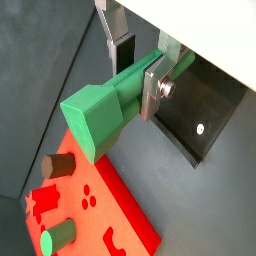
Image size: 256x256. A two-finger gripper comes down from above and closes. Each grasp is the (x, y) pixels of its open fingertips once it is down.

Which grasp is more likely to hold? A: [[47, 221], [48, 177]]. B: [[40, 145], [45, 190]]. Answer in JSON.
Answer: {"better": "A", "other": "finger_hits_object"}

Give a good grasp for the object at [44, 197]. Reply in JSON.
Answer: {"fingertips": [[43, 179], [47, 219]]}

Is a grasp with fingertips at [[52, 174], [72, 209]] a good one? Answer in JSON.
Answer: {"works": false, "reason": "slips"}

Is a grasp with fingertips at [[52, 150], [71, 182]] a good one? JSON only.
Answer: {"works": true}

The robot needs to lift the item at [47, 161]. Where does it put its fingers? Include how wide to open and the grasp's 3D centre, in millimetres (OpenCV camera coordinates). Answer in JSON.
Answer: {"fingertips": [[61, 146], [62, 184]], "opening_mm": 53, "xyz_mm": [-118, 51, 292]}

